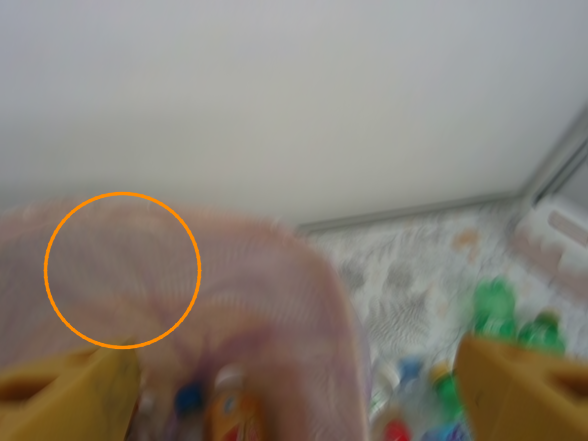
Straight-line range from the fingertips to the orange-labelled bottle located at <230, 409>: 29 centimeters.
